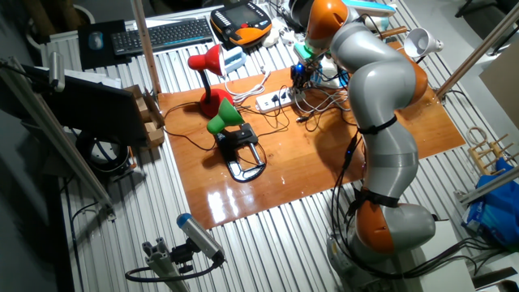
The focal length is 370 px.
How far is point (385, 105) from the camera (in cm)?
93.4
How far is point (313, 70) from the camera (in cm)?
141.8
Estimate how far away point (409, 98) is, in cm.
95.5
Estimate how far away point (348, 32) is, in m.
1.083
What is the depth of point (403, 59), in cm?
99.1
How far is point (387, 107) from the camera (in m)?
0.937
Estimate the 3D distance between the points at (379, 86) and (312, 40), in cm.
44.8
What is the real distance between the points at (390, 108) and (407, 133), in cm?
8.3
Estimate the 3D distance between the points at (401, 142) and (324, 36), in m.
0.501
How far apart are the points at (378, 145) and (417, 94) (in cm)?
16.6
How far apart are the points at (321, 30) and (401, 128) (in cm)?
47.6
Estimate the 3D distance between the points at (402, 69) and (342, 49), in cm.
20.5
